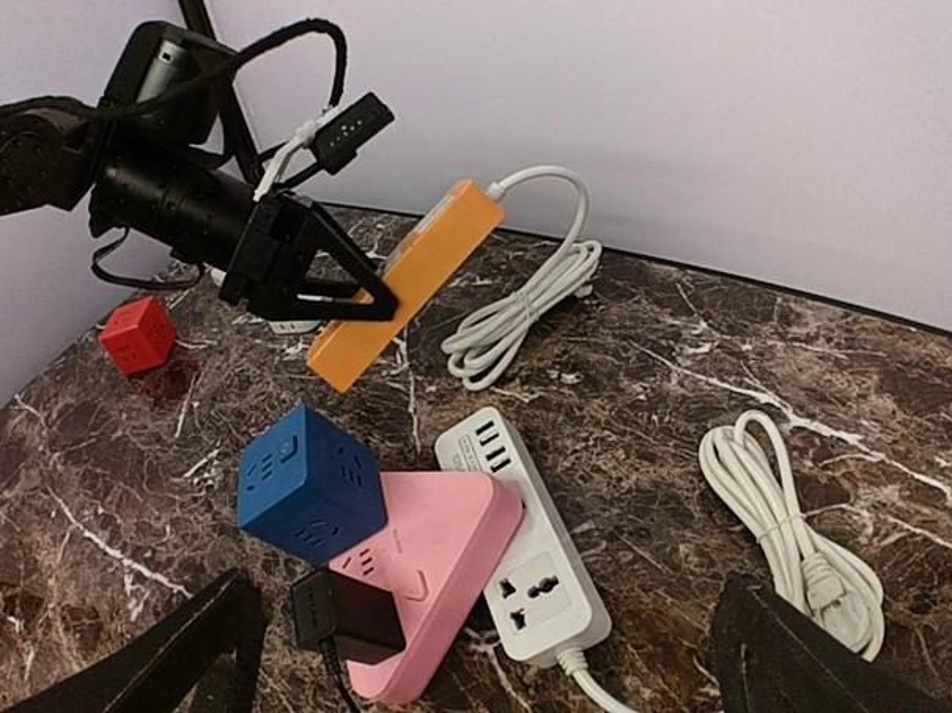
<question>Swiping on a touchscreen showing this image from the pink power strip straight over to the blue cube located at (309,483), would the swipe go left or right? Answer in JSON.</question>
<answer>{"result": "left"}</answer>
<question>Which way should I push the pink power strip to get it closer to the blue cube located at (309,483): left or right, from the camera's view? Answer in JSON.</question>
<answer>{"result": "left"}</answer>
